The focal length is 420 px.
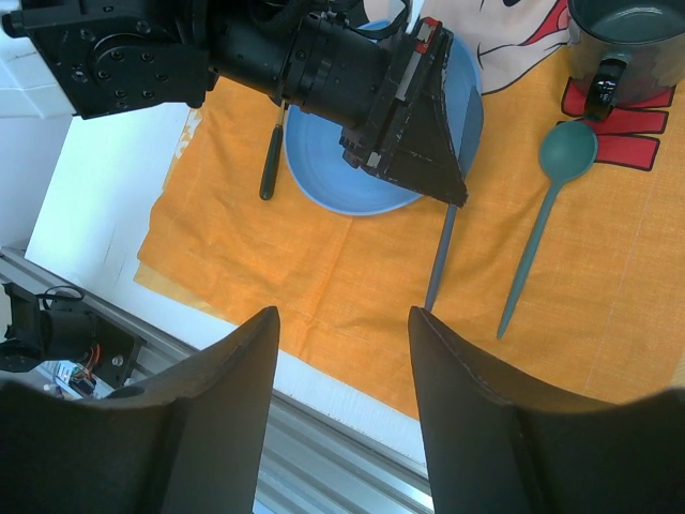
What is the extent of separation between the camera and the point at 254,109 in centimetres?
50.2

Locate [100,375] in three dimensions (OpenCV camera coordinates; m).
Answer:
(-0.312, 0.145, 0.531)

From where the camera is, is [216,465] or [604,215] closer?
[216,465]

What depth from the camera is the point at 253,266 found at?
0.463m

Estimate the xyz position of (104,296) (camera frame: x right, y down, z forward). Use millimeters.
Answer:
(-331, 46, 574)

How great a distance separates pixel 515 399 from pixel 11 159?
2.851ft

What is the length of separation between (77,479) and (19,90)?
23.8 centimetres

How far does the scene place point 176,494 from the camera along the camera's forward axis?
0.065 metres

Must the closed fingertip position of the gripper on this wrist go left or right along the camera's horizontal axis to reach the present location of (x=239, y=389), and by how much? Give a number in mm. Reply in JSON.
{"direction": "left", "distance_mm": 22}

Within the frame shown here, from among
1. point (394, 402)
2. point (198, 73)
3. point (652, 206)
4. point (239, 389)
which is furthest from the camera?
point (394, 402)

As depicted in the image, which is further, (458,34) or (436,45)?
(458,34)

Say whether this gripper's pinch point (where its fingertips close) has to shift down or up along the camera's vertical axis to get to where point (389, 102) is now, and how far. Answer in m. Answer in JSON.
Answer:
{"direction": "up", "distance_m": 0.116}

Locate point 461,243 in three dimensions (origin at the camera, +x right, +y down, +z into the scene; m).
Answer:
(0.103, -0.017, 0.362)

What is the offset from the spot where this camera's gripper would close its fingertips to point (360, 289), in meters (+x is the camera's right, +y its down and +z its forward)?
(0.017, 0.008, 0.246)

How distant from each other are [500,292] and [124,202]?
1.687ft

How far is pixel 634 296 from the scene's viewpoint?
0.981 feet

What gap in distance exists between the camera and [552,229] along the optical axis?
1.082 feet

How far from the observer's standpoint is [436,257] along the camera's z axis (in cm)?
37.0

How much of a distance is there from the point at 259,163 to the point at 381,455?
1.096 ft

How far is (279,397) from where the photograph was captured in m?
0.419

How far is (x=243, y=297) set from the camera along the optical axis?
1.514 feet

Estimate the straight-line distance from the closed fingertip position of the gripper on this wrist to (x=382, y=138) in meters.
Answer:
0.159

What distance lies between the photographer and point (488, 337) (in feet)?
1.109

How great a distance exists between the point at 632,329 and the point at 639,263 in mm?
48

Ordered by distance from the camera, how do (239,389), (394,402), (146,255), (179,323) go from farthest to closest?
(146,255) > (179,323) > (394,402) > (239,389)

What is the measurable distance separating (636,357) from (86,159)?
745 millimetres

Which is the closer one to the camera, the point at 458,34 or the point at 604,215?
the point at 604,215
